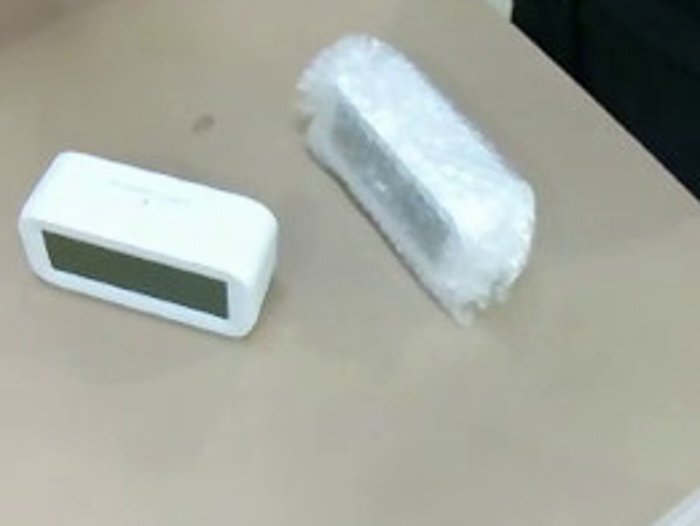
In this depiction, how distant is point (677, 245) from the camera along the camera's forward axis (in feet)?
2.002

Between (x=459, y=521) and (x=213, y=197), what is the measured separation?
217mm

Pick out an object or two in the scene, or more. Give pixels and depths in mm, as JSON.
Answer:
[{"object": "bare white clock", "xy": [148, 242], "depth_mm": 499}]

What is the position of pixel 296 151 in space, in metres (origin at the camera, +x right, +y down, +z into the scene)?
(-0.035, -0.072, 0.625)

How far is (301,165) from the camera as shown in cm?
62.0

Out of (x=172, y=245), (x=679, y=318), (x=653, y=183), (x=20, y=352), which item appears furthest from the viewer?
(x=653, y=183)

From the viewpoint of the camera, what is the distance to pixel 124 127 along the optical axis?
626 mm

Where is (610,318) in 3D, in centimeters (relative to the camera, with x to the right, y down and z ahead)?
(15.7, 3.3, 57.6)

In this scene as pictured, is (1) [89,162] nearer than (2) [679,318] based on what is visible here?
Yes

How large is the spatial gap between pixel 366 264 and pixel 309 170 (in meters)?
0.077

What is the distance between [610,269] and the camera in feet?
1.953

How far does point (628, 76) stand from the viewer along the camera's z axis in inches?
30.89

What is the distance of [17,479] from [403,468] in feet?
0.689

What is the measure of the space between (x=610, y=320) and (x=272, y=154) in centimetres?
23.7

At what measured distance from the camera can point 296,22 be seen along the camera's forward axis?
27.08 inches

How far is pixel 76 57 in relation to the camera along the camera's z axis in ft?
2.159

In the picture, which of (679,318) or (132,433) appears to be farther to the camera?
(679,318)

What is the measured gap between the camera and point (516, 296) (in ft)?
1.905
